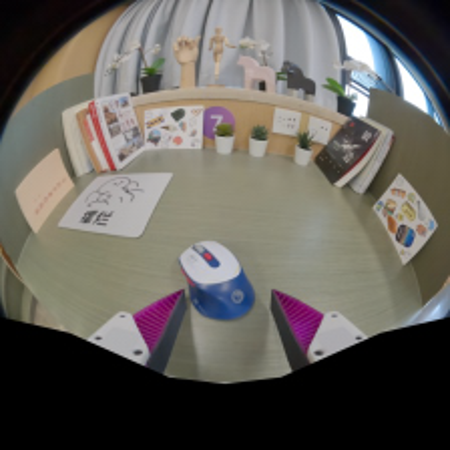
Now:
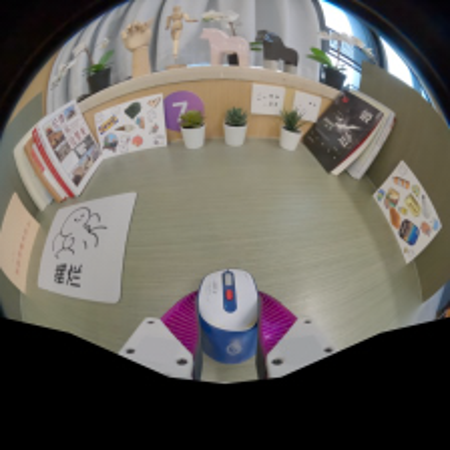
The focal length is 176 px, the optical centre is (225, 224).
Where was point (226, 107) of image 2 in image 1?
[252, 124]
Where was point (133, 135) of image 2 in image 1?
[175, 135]
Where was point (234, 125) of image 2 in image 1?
[257, 139]
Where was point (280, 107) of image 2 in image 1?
[296, 129]
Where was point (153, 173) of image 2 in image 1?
[188, 164]
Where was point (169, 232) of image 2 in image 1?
[195, 199]
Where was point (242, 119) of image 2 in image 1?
[263, 135]
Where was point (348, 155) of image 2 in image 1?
[350, 169]
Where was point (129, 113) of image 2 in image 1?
[174, 116]
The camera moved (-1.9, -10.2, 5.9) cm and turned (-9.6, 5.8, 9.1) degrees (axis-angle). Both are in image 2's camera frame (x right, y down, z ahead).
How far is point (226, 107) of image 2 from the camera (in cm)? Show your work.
Same point in image 1: (252, 124)
Lens distortion: too large to triangulate
Depth ≈ 37.4 cm
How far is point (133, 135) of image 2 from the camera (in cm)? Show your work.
Same point in image 1: (175, 135)
Lens distortion: too large to triangulate
Depth ≈ 37.8 cm
